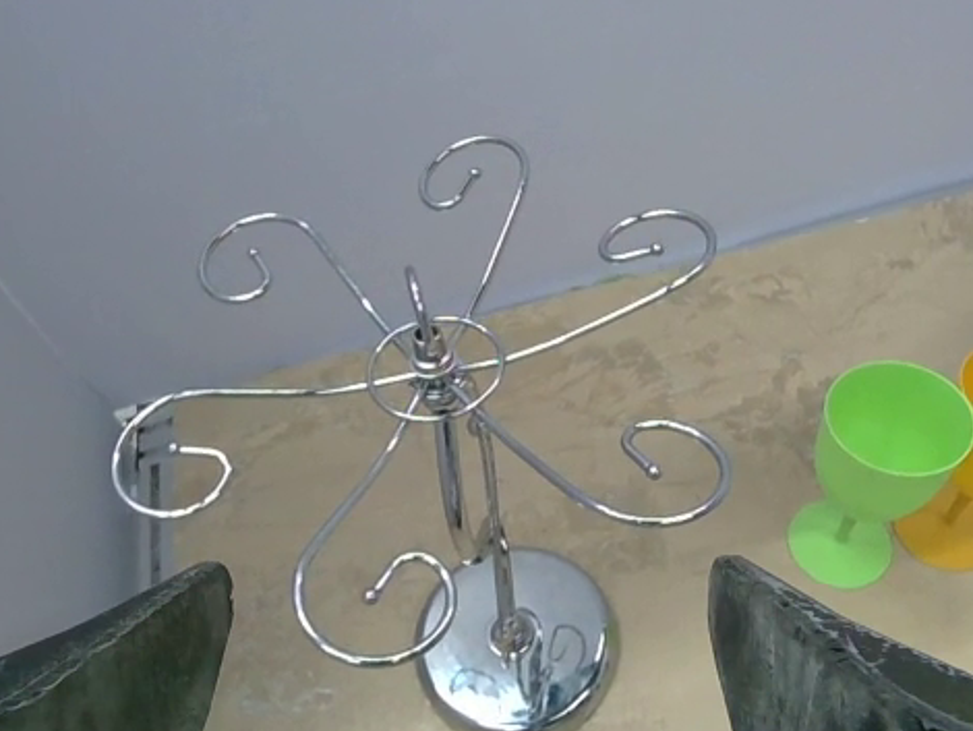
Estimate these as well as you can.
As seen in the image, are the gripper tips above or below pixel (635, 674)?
above

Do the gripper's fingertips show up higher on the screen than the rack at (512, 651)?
yes

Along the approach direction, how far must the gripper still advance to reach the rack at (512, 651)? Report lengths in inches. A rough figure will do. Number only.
8

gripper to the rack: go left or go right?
right

